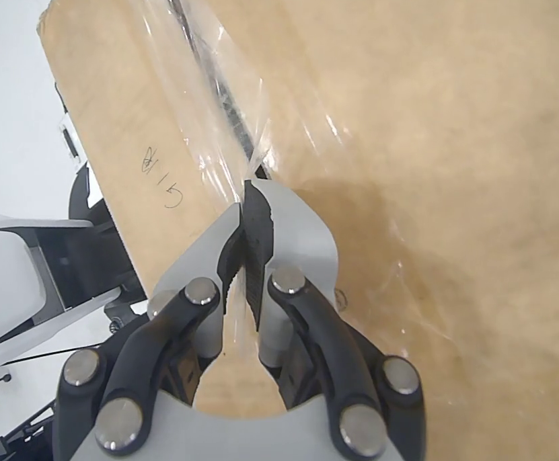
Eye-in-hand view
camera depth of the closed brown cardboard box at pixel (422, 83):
10 cm.
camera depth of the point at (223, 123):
14 cm.
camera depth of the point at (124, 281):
81 cm.
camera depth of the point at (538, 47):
9 cm.
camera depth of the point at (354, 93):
11 cm.
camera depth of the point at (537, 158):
10 cm.
